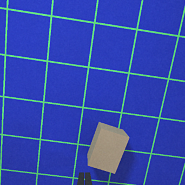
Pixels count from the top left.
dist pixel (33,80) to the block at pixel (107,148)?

4.6 inches.

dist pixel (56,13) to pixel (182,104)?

7.2 inches.

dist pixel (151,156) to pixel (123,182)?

2.0 inches.

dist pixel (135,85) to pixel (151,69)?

1.0 inches.

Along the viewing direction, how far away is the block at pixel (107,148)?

6.4 inches.

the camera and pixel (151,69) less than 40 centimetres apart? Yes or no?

Yes.

